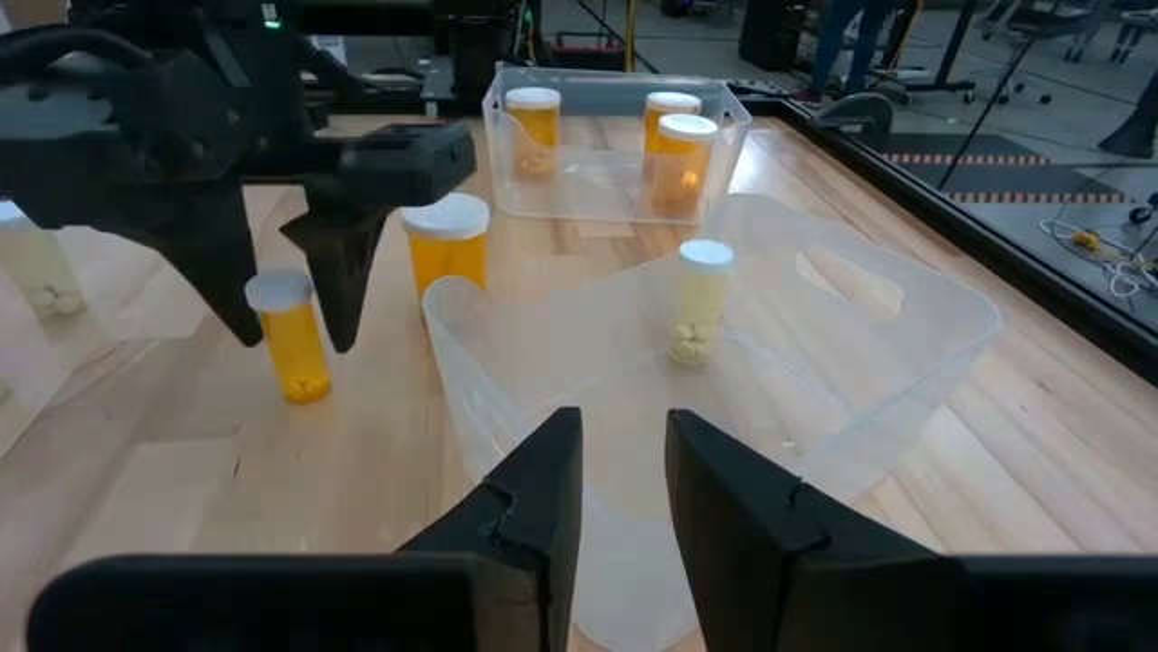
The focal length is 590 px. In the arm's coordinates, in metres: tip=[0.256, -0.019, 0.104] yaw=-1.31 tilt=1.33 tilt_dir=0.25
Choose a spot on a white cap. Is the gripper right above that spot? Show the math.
White cap: at (456, 218)
Where the gripper would land: below the picture
Gap right in the picture ≈ -0.071 m
Gap up in the picture ≈ 0.208 m
Picture right, in the arm's axes = (cos(yaw), sin(yaw)) = (cos(-1.31), sin(-1.31)) = (0.258, -0.966)
Picture up, in the arm's axes = (-sin(yaw), cos(yaw)) = (0.966, 0.258)
Move = gap right * picture right + gap up * picture up = -0.071 * (0.258, -0.966) + 0.208 * (0.966, 0.258) = (0.183, 0.122) m
New position = tip + move = (0.256, -0.019) + (0.183, 0.122) = (0.439, 0.103) m
Distance to move = sqrt(0.183^2 + 0.122^2) = 0.220 m
Lined up (within 0.02 m)? 0.220 >= 0.02, so no
